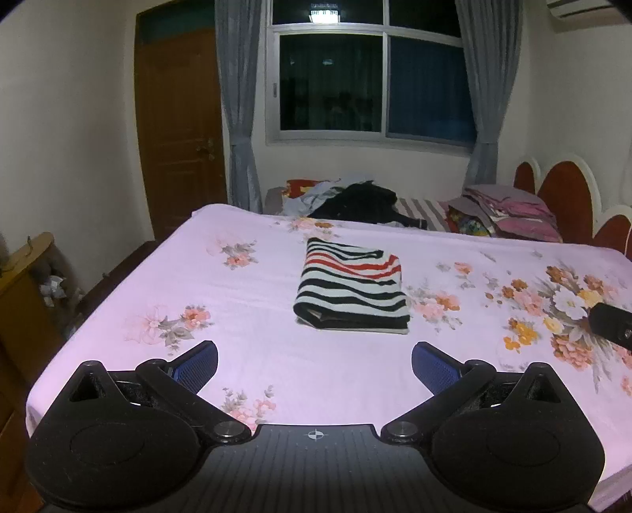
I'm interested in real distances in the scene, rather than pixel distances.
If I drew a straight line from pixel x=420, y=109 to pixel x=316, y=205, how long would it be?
Approximately 1.24 meters.
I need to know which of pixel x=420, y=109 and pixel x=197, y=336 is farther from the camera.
Pixel x=420, y=109 is the more distant one.
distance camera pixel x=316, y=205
The camera is 1.62 meters from pixel x=316, y=205.
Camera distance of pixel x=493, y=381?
That's 0.08 meters.
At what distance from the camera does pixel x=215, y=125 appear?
It's about 2.01 meters away.
